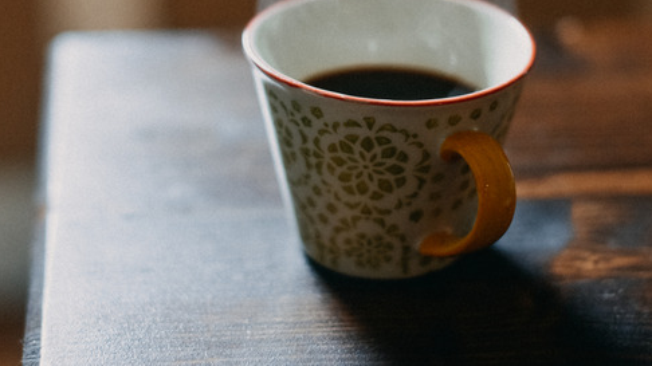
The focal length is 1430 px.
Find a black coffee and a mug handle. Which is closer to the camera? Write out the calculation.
Black coffee: at (391, 83), depth ≈ 51.7 cm
Mug handle: at (487, 195), depth ≈ 45.1 cm
Depths: 45.1 < 51.7
Answer: mug handle
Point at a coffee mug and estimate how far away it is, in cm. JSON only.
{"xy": [389, 121], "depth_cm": 45.5}
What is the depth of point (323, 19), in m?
0.538
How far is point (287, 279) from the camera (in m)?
0.499
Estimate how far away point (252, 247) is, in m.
0.518
